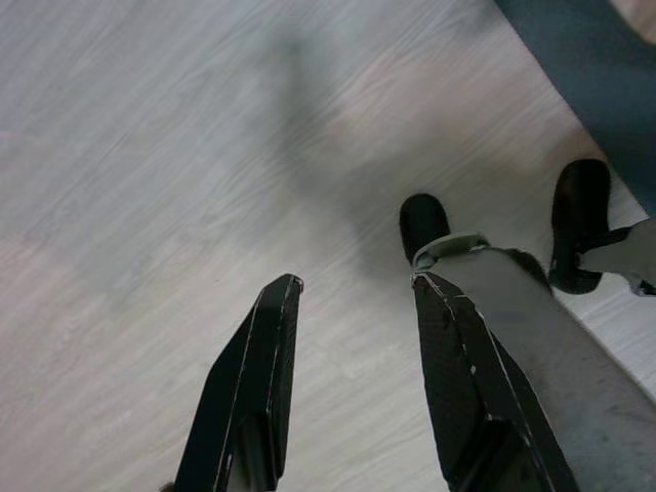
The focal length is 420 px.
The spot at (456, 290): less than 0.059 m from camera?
no

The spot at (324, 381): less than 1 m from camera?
yes

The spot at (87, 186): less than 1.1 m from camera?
yes

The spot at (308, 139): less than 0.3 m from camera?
no

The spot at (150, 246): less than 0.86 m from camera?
yes

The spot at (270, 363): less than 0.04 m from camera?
no

